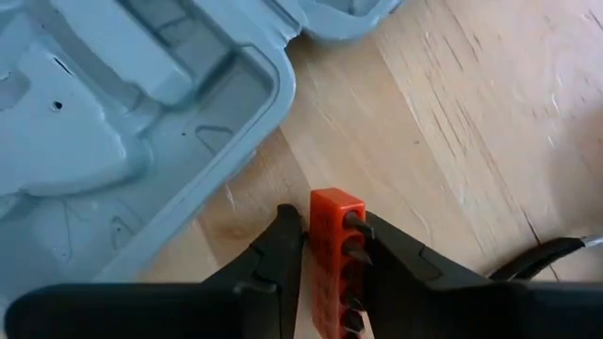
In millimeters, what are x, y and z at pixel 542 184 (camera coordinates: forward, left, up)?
(110, -88, -5)

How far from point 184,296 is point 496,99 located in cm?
12.1

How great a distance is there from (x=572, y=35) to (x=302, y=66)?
9.8 centimetres

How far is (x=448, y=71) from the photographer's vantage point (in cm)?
11.3

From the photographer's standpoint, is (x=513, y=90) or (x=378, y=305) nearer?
(x=378, y=305)

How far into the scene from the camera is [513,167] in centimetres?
11.1

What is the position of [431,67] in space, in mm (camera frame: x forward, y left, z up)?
(113, -49, 38)

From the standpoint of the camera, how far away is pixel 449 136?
11.3cm

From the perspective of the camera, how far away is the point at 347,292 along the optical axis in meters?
0.091

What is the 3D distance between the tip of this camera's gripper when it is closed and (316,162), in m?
0.023

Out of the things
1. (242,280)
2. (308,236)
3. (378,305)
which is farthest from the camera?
(308,236)

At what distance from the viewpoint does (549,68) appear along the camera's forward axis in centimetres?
10.9

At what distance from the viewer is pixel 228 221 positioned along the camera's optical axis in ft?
0.395

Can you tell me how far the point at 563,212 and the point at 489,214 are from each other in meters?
0.026

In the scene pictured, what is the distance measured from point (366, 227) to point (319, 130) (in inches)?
1.81

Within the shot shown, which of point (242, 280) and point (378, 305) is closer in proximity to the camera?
point (242, 280)

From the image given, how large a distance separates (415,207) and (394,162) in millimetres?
19

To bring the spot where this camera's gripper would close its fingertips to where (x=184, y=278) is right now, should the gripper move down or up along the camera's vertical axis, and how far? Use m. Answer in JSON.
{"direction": "down", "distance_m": 0.025}

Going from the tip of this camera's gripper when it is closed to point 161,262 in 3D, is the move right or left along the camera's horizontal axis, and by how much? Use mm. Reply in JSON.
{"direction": "left", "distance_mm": 67}

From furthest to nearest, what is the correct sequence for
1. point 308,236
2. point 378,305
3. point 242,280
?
point 308,236, point 378,305, point 242,280

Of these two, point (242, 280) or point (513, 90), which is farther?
point (513, 90)

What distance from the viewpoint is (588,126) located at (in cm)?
10.8

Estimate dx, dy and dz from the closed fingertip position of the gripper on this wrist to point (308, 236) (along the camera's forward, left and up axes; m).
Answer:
(-0.001, 0.008, -0.005)

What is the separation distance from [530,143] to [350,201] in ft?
0.244

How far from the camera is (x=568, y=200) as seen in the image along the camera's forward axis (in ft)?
0.358

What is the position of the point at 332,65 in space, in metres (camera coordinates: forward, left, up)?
(0.116, -0.012, 0.040)

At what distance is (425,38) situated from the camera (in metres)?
0.113
